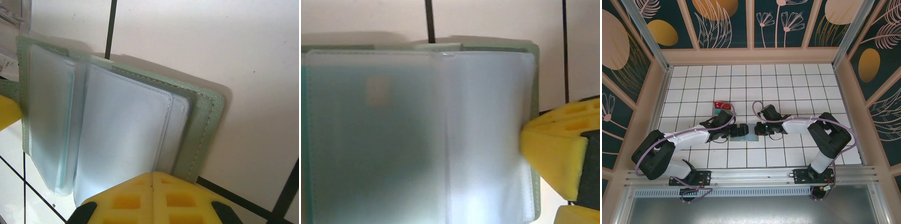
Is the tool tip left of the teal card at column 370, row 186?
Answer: no
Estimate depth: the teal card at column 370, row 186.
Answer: Along the camera's viewing axis, the teal card at column 370, row 186 is 110 millimetres out.
